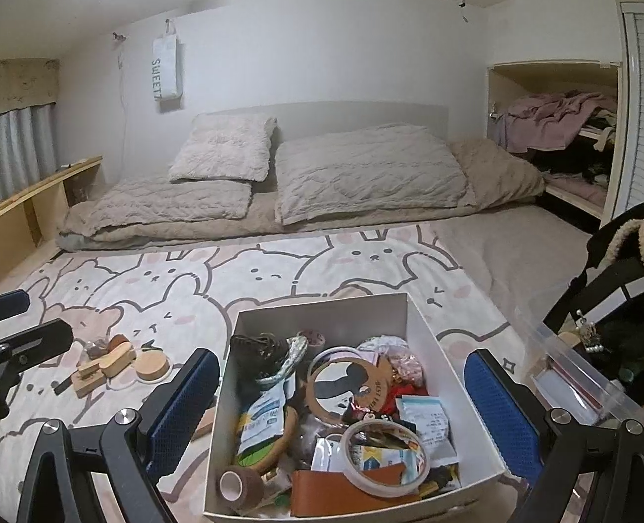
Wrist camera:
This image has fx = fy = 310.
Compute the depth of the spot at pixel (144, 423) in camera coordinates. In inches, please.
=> Around 2.6 inches.
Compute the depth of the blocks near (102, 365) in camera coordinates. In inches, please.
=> Around 17.5 inches.
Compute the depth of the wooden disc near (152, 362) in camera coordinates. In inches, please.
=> Around 18.5 inches.
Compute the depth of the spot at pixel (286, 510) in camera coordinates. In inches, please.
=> Around 8.7 inches.
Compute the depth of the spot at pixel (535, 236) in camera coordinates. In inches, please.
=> Around 30.9 inches.
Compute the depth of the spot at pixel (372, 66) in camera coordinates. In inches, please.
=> Around 44.9 inches.
